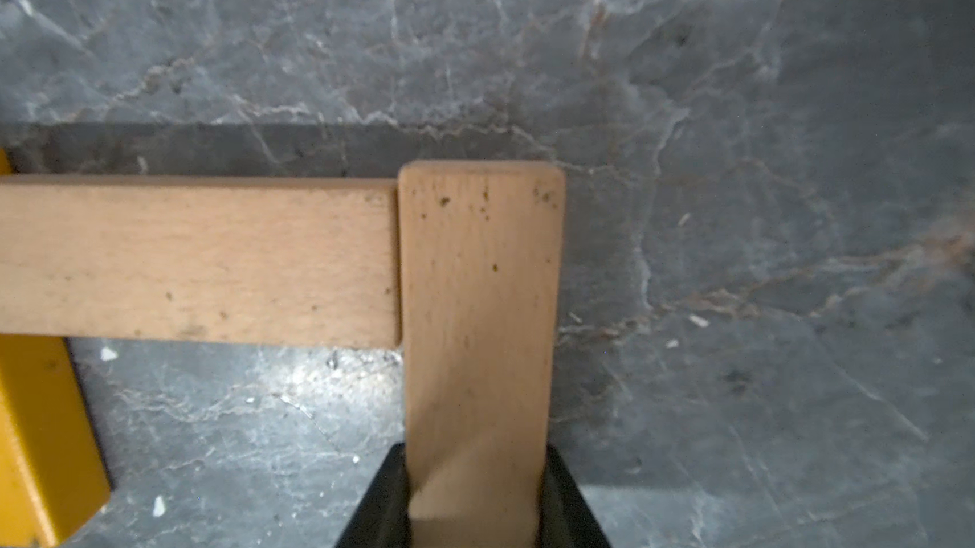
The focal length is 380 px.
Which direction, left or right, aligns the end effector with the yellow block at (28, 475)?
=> Left.
